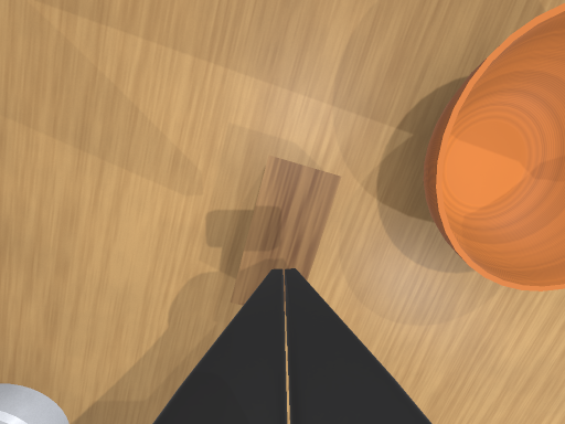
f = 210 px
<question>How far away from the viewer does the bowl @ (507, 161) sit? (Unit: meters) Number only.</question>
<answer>0.147</answer>
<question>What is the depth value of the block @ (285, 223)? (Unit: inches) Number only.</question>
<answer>4.9</answer>
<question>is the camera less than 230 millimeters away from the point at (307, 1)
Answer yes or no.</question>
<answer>yes</answer>
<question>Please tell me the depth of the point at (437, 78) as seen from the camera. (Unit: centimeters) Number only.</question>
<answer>13.8</answer>
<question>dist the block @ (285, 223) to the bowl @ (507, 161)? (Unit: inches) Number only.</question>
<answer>6.4</answer>
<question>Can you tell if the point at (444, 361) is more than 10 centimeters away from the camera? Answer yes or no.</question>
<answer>yes</answer>
